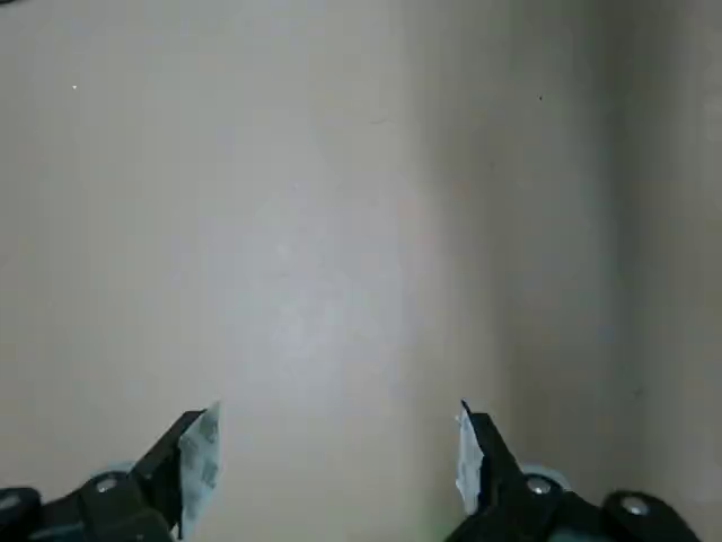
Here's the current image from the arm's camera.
What's the camera depth reading for the spot at pixel 419,343? Round it.
57 centimeters
how far away is the spot at pixel 667,395 from the camera in this shot
Round it.
57 centimeters
Not the pixel distance, the real one: how far is the spot at pixel 667,395 from the spot at pixel 130,243? Round it.
72 centimeters
Checking: how far is the spot at pixel 694,308 from my camera right now? Round it.
54 centimeters
Please compute the straight-line distance between the spot at pixel 225,262 and the spot at pixel 694,308. Round it.
59 centimeters
I'm checking: the spot at pixel 225,262 further than 30 centimeters from the camera? Yes or no?
Yes
